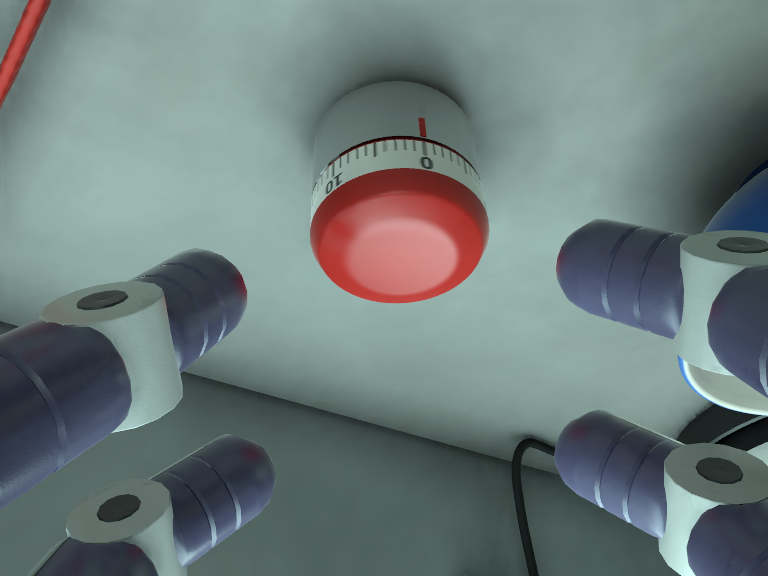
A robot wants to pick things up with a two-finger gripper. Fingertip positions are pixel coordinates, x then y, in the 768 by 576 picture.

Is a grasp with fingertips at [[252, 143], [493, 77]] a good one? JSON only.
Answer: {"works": false, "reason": "slips"}

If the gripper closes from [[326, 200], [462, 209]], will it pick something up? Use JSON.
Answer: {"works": false, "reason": "too_narrow"}

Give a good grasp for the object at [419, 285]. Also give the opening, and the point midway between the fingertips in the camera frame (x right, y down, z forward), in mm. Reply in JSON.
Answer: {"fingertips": [[281, 202], [510, 186]], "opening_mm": 83, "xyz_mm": [4, -34, 252]}

